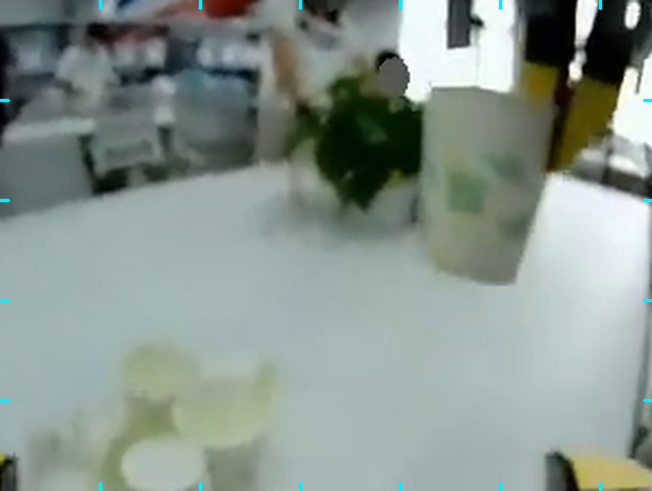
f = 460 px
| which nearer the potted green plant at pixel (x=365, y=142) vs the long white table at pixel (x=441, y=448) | the long white table |
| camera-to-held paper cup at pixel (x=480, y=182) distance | 19.9 cm |
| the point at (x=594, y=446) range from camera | 39.0 cm |
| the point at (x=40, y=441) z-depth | 29.1 cm |
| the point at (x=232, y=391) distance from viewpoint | 34.3 cm |
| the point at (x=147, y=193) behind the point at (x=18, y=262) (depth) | 48.1 cm |
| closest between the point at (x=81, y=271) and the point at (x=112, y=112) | the point at (x=81, y=271) |
